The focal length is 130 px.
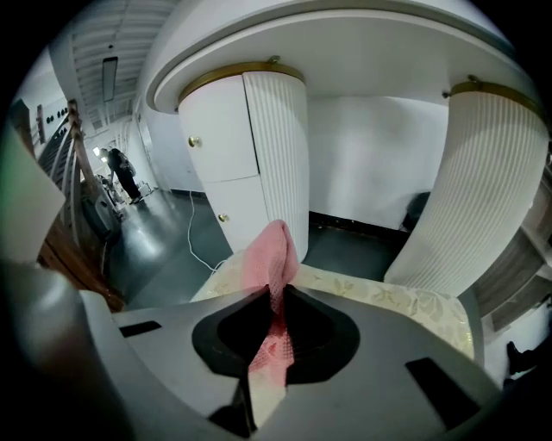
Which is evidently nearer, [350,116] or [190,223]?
[350,116]

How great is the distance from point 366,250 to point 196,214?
4.934 feet

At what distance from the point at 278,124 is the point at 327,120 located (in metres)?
0.426

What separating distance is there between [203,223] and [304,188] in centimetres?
100.7

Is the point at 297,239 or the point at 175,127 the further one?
the point at 175,127

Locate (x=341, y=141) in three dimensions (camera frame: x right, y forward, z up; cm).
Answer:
(29.8, 52.6, 37.6)

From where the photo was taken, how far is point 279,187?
337mm

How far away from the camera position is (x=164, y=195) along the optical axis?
205.4 centimetres

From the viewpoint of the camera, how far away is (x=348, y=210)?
27.59 inches

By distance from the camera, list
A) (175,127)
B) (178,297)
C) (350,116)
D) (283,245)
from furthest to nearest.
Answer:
(175,127), (178,297), (350,116), (283,245)

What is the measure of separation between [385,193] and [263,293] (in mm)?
737

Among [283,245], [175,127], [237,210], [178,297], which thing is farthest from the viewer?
[175,127]

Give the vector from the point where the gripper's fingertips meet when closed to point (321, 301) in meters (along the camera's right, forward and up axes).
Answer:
(0.036, -0.029, -0.002)

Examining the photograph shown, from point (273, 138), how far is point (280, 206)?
181 millimetres

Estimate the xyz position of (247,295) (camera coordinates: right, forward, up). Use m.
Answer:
(-0.023, 0.085, -0.055)

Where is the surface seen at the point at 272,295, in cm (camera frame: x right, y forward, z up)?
(-0.5, 9.9, -6.3)

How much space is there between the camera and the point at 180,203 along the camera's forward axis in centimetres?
154.9

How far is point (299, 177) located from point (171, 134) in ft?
6.144

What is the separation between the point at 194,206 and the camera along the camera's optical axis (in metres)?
1.387

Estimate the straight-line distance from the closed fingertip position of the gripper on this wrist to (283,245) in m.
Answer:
0.036

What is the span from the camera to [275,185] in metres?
0.330

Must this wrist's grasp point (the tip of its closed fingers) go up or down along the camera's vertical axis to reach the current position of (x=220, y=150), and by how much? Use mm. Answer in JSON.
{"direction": "up", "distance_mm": 210}

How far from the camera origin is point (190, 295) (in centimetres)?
58.1

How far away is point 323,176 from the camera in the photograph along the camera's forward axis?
0.671 meters

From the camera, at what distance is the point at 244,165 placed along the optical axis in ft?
0.911

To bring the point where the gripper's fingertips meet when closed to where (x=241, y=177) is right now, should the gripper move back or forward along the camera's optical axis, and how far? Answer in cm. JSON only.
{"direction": "forward", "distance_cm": 18.9}

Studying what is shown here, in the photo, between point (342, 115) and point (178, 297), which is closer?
point (342, 115)
